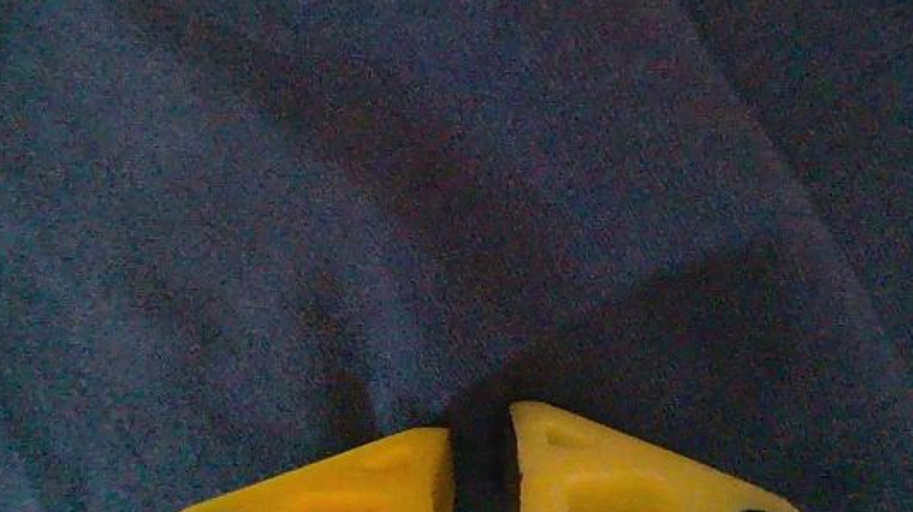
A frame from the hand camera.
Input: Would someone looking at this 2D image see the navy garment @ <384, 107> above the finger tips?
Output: yes
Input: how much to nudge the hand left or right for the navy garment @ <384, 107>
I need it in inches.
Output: left by 0.5 in
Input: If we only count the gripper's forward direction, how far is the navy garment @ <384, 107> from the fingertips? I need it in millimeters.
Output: 11 mm
